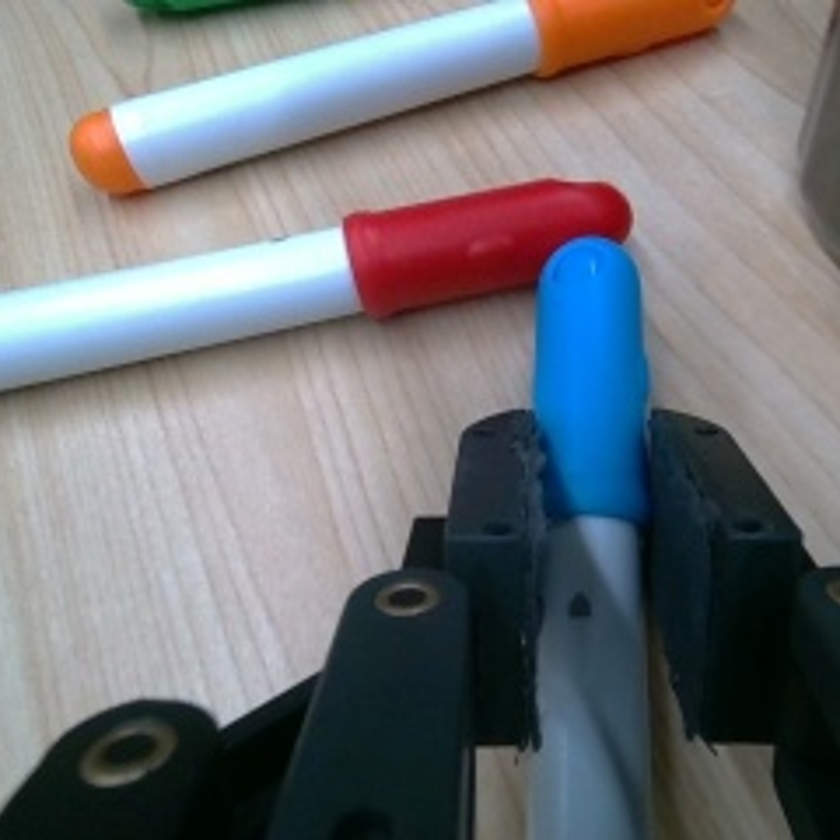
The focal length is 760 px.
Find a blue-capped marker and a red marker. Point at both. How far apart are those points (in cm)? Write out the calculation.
Blue-capped marker: at (593, 761), depth ≈ 7.7 cm
Red marker: at (421, 253), depth ≈ 12.3 cm
Gap in the image plane ≈ 6.6 cm
Depth gap = 12.3 - 7.7 = 4.6 cm
Straight-line distance = √(gap in the image plane² + depth gap²) = √(6.6² + 4.6²) = 8.0 cm
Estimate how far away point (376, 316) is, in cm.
12.9
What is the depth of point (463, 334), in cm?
13.1
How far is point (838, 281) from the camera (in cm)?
13.7
